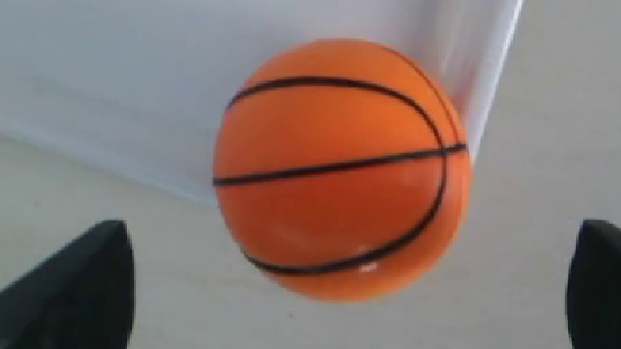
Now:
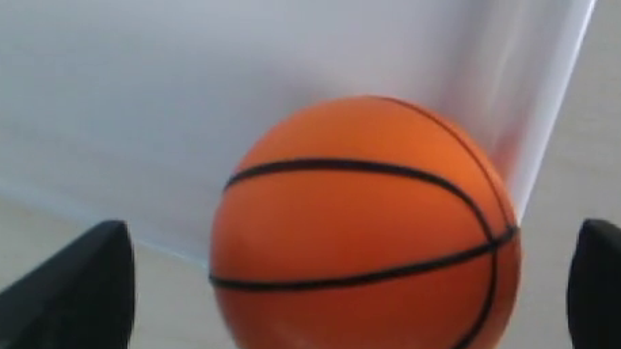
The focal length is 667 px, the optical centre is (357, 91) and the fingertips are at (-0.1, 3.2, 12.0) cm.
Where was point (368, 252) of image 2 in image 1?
[343, 148]
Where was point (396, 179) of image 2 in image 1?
[368, 93]
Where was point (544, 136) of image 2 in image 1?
[494, 83]
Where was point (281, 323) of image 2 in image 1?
[270, 208]
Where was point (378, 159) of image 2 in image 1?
[354, 77]
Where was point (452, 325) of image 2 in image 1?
[408, 212]
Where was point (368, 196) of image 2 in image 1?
[344, 105]
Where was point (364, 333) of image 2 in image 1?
[336, 215]
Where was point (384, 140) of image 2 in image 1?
[359, 65]
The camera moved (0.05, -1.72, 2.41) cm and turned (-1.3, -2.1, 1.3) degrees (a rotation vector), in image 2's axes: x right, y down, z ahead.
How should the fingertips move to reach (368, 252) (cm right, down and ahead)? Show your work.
Same point in image 1: (343, 148)
Lens distortion: small
With the camera's turn undone = (343, 148) rotated by (1.3, 2.1, -1.3) degrees = (369, 133)
Shift in y = 133 - 252 = -119 px
Pixels from centre = 133 - 91 = 42 px
Depth = (focal length · move down - pixels from centre · move ahead) / shift = (667 · (-1.72) - 42 · 2.41) / (-119) = (-1147.24 - 101.22) / (-119) = -1248.46 / (-119) = 10.5 cm
Right of the camera = (x - centre x) · depth / focal length = (368 - 357) · 10.5 / 667 = 0.2 cm
Down from the camera = (y - centre y) · depth / focal length = (252 - 91) · 10.5 / 667 = 2.5 cm
Offset = (right, down, depth) - fingertips = (0.2, 2.5, 10.5) - (-0.1, 3.2, 12.0) = (0.3, -0.7, -1.5) cm
Would closing now pinch that exact spot? maybe
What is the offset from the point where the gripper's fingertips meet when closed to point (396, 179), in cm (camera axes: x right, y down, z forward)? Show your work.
Same point in image 1: (368, 93)
Lens distortion: small
With the camera's turn undone = (368, 93) rotated by (1.3, 2.1, -1.3) degrees = (392, 77)
Shift in y = 77 - 179 = -102 px
Pixels from centre = 77 - 91 = -14 px
Depth = (focal length · move down - pixels from centre · move ahead) / shift = (667 · (-1.72) - (-14) · 2.41) / (-102) = (-1147.24 - (-33.74)) / (-102) = -1113.5 / (-102) = 10.9 cm
Right of the camera = (x - centre x) · depth / focal length = (396 - 357) · 10.9 / 667 = 0.6 cm
Down from the camera = (y - centre y) · depth / focal length = (179 - 91) · 10.9 / 667 = 1.4 cm
Offset = (right, down, depth) - fingertips = (0.6, 1.4, 10.9) - (-0.1, 3.2, 12.0) = (0.7, -1.8, -1.1) cm
Would closing now pinch that exact spot? no
